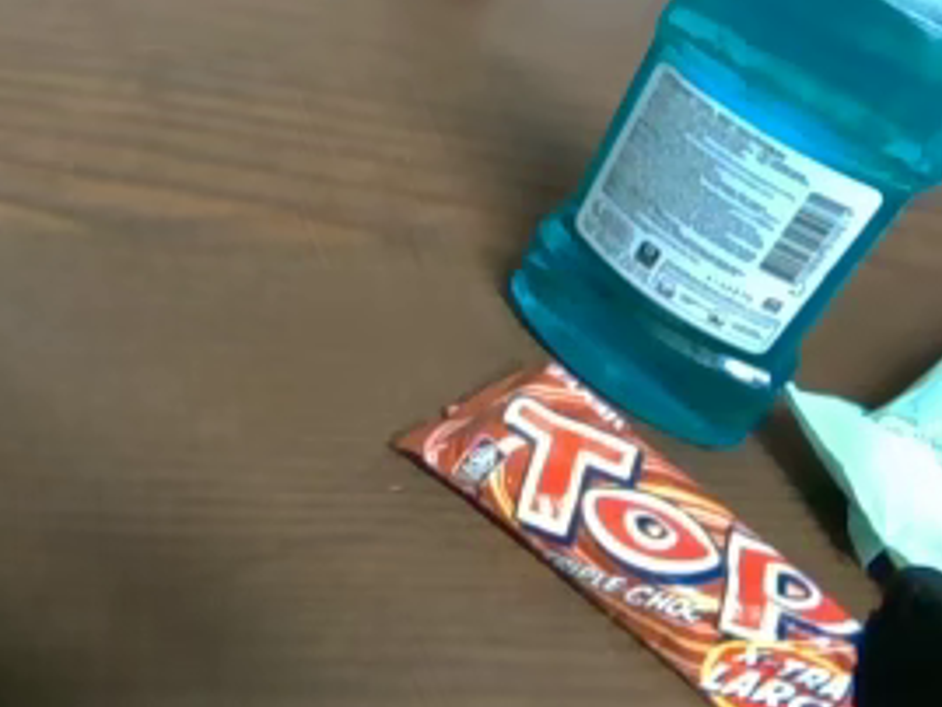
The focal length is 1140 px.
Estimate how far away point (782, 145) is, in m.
0.250
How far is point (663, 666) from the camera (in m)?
0.257
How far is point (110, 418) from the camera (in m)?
0.272
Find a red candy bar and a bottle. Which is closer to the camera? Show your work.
Red candy bar: at (527, 449), depth ≈ 27.3 cm
Bottle: at (814, 85), depth ≈ 24.1 cm
Comparison: 24.1 < 27.3
Answer: bottle
